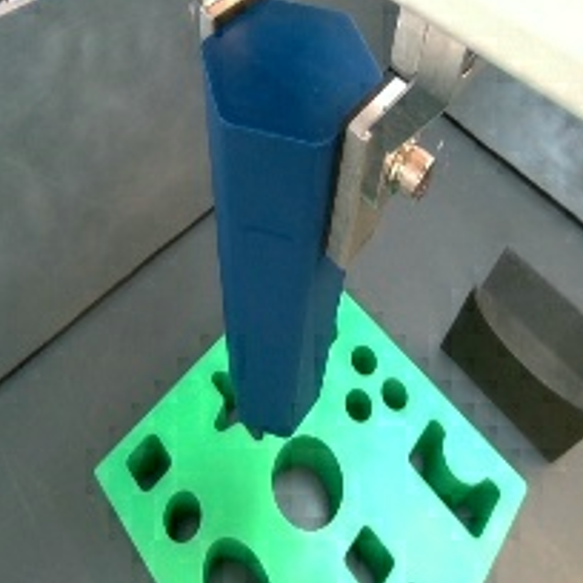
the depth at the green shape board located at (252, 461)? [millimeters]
331 millimeters

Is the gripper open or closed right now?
It is closed around the object it is holding.

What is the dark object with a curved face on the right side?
A dark block with a concave side

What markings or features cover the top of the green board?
Cut-out holes of various shapes

